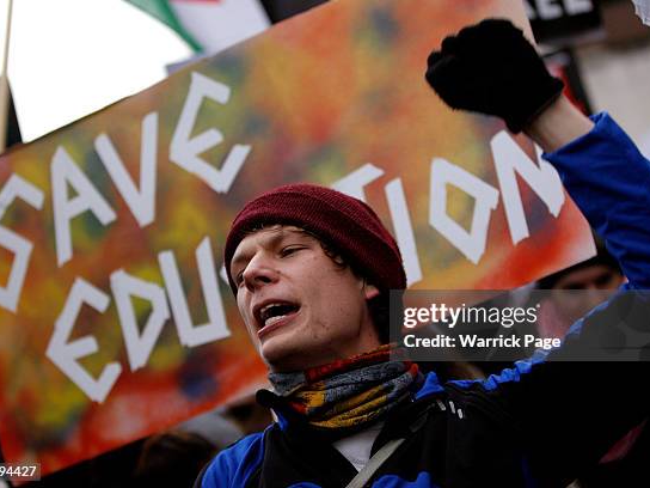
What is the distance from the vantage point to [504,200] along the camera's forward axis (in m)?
2.68

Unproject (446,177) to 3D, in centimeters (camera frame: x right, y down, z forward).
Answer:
(32, -17, 278)

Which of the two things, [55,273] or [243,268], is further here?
[55,273]

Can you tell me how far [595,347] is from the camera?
1.74 metres

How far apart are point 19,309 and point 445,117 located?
1.42 metres

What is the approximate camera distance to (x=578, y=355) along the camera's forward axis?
1747 millimetres

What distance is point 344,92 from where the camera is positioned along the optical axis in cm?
297

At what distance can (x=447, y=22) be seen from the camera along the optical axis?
2821mm

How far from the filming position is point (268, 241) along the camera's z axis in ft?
6.61

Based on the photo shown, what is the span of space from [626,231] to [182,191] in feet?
5.62

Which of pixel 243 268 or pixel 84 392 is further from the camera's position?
pixel 84 392

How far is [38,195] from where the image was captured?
327 centimetres

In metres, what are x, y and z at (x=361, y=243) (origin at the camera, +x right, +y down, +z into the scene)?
(0.07, 0.00, 2.05)

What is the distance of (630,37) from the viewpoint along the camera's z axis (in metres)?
10.9

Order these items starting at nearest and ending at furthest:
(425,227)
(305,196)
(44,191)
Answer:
1. (305,196)
2. (425,227)
3. (44,191)

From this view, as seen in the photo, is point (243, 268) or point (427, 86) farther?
point (427, 86)

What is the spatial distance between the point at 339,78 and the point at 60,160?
92 cm

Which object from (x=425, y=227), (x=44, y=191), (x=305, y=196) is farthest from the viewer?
(x=44, y=191)

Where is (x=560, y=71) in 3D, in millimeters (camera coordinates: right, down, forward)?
(926, -677, 4185)

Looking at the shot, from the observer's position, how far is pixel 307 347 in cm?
191

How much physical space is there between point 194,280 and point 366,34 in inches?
33.2

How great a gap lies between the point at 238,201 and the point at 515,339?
1163 mm

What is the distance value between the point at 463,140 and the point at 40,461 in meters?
1.56
